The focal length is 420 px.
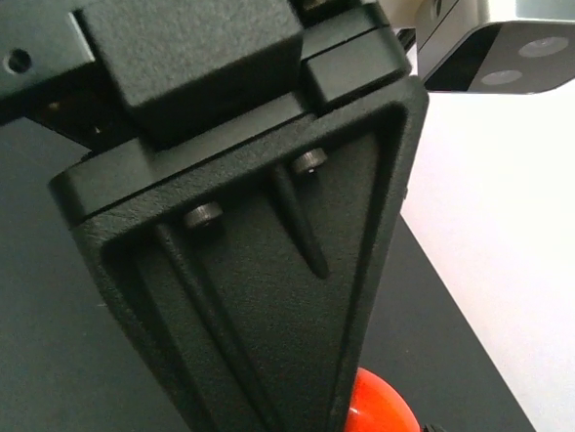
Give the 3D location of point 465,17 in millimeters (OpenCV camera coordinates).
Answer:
(39, -43, 89)

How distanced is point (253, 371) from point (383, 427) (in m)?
0.035

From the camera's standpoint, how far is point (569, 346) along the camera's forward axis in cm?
61.0

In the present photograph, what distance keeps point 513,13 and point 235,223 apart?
0.070m

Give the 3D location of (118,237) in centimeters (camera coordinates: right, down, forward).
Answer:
(-2.7, 0.4, 6.9)

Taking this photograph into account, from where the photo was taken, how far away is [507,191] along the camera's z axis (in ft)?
2.251

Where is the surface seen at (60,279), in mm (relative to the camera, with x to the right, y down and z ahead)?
(-207, 58, 398)

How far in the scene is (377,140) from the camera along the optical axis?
77 mm

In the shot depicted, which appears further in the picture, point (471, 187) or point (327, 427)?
point (471, 187)

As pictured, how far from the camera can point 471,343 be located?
673 mm

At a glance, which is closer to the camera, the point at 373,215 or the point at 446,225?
the point at 373,215

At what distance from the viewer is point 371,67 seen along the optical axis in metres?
0.071

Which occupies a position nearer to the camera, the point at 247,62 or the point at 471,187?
the point at 247,62

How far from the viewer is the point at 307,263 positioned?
3.06 inches

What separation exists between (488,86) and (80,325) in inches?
15.00

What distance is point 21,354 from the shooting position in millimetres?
345

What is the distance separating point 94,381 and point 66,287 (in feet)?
0.297

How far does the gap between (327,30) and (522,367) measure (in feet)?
2.477

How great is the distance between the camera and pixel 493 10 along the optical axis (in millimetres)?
84

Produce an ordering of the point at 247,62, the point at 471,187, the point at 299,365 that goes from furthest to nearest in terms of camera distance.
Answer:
the point at 471,187 → the point at 299,365 → the point at 247,62

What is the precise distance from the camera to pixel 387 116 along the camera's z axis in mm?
74

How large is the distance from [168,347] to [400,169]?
0.052 metres

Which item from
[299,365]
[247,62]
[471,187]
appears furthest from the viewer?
[471,187]
